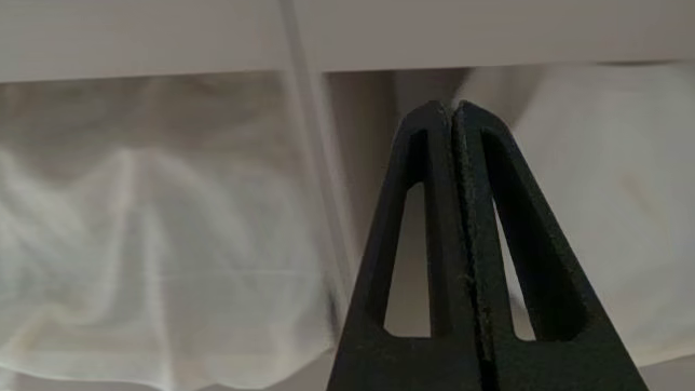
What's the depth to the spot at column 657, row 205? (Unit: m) Looks like 0.692 meters.
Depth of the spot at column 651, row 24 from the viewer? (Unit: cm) I'd estimate 47.3 centimeters.
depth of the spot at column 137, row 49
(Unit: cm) Somewhere near 55.4 centimeters.
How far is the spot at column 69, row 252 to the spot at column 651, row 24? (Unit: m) Looks like 0.686 meters.
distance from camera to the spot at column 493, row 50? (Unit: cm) Its depth is about 50.6 centimeters.
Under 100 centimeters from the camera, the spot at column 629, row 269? yes
